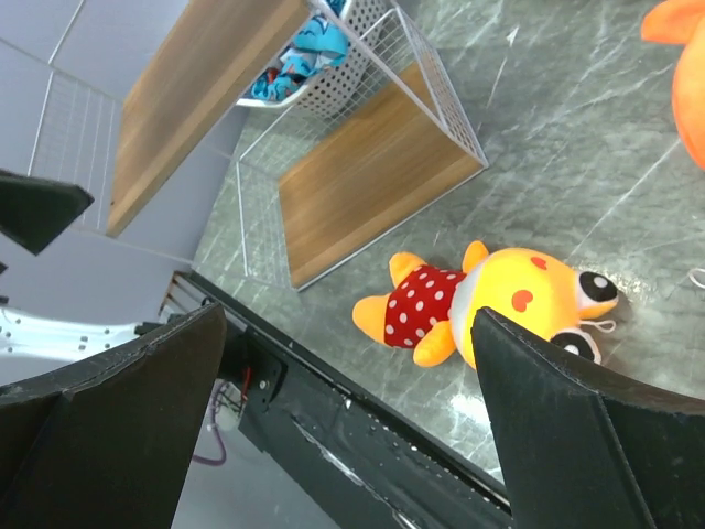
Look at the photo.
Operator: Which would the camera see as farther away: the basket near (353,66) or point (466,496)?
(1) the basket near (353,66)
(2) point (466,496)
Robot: (1)
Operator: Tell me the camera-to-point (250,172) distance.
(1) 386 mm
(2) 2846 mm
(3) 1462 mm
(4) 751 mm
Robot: (4)
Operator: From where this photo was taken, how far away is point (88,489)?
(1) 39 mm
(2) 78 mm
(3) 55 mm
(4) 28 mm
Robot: (2)
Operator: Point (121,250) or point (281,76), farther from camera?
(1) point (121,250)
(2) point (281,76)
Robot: (1)
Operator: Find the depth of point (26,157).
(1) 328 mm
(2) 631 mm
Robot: (2)
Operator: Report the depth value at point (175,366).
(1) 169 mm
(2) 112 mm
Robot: (2)
